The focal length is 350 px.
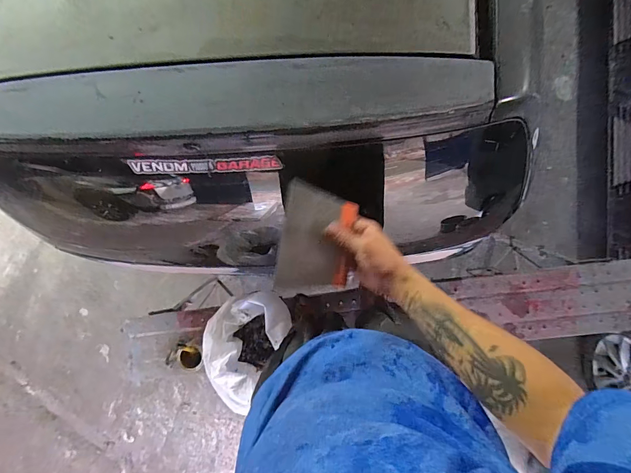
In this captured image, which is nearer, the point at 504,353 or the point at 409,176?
the point at 504,353

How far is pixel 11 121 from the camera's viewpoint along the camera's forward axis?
61.7 centimetres

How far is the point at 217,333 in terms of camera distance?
3.953 ft

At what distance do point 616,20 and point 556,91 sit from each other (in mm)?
461

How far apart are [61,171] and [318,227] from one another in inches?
65.22

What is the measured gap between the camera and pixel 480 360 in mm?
379

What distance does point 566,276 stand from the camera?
4.285ft

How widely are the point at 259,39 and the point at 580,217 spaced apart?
231.4 centimetres

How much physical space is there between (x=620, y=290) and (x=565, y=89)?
61.17 inches

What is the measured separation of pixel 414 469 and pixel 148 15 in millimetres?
733

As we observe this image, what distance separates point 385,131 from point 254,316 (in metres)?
0.83

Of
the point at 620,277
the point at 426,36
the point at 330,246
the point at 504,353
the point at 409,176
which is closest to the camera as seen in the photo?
the point at 504,353

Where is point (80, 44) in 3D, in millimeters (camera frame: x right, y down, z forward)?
(-401, -327, 603)

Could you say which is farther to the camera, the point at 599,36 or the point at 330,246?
the point at 599,36

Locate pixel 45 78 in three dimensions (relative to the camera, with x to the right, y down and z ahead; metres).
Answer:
(-0.468, -0.273, 0.611)

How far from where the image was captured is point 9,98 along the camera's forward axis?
0.61m

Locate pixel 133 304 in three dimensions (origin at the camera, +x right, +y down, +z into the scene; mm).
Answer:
(-1297, 483, 2506)

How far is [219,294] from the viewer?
82.83 inches

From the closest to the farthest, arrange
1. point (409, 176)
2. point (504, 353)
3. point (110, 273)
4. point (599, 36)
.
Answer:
1. point (504, 353)
2. point (409, 176)
3. point (599, 36)
4. point (110, 273)

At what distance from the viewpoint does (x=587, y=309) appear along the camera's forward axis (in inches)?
51.12

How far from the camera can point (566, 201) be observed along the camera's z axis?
2.20 metres

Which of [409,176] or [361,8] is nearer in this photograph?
[361,8]

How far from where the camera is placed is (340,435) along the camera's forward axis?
0.27m
